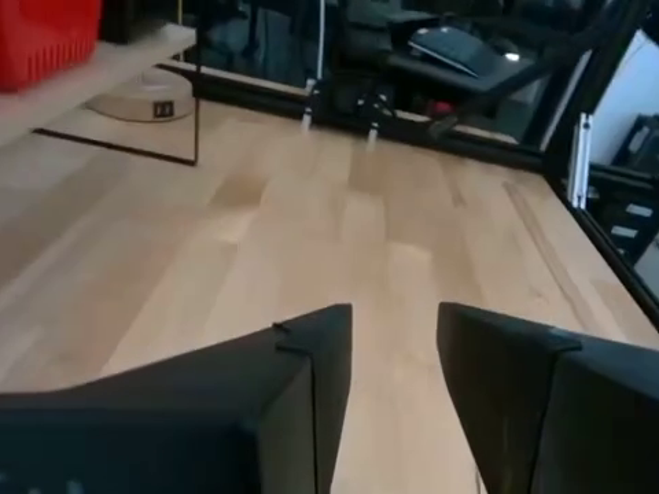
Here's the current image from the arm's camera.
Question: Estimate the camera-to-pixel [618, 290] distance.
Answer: 487 mm.

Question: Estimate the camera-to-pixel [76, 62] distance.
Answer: 285 mm.

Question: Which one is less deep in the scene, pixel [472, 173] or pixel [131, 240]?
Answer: Pixel [131, 240].

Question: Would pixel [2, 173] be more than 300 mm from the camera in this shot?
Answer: Yes.

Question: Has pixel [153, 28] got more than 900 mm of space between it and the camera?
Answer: No.

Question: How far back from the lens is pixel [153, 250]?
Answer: 391 mm.

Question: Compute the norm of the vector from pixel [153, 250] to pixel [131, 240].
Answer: 22 mm.

